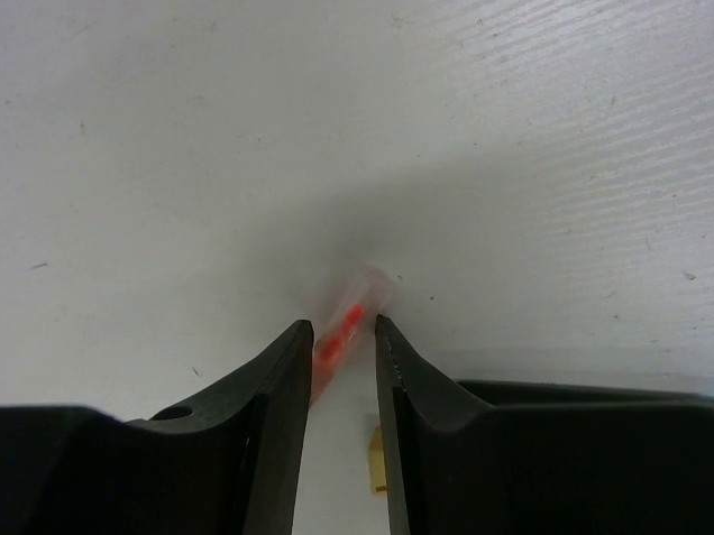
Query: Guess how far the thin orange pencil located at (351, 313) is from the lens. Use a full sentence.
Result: The z-distance from the camera to the thin orange pencil located at (351, 313) is 153 mm.
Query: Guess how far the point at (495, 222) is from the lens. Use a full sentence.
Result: The z-distance from the camera to the point at (495, 222) is 132 mm.
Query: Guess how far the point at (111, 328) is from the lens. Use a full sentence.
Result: The z-distance from the camera to the point at (111, 328) is 188 mm.
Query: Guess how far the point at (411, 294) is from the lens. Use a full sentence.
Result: The z-distance from the camera to the point at (411, 294) is 146 mm.
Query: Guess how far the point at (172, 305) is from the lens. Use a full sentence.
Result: The z-distance from the camera to the point at (172, 305) is 175 mm.
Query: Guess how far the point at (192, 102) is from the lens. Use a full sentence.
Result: The z-distance from the camera to the point at (192, 102) is 147 mm.
